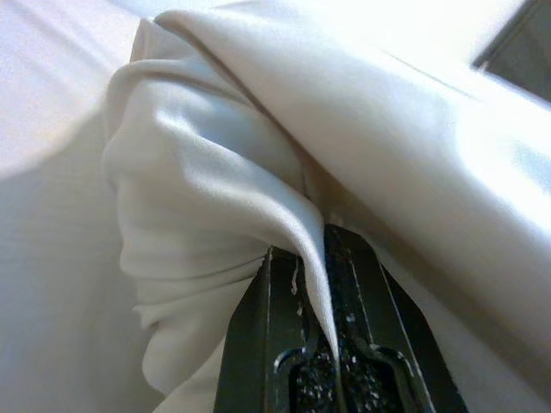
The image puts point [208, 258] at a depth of 0.094 m.
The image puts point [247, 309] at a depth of 0.067 m.
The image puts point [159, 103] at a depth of 0.093 m.
